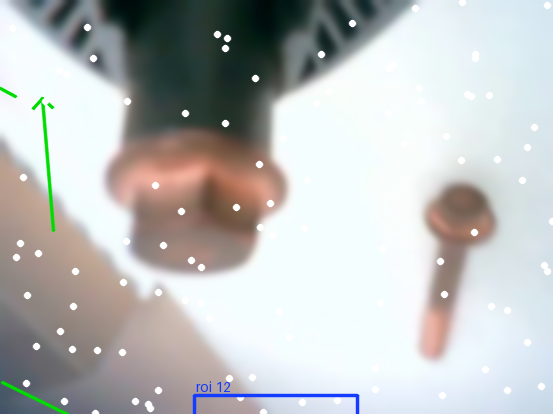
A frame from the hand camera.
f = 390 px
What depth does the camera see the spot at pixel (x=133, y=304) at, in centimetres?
22.9cm
